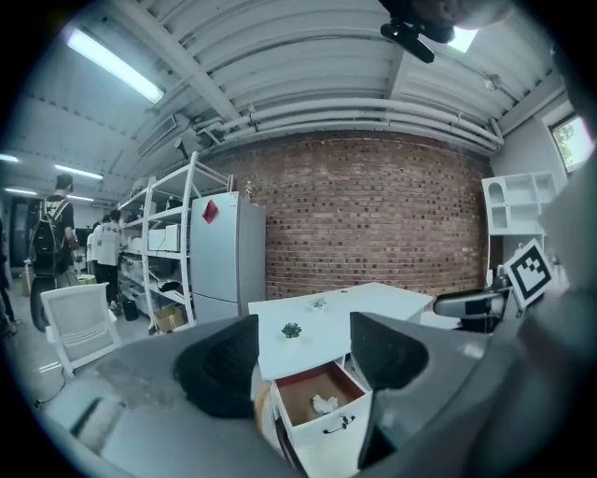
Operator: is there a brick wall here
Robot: yes
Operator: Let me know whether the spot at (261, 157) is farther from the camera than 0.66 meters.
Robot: yes
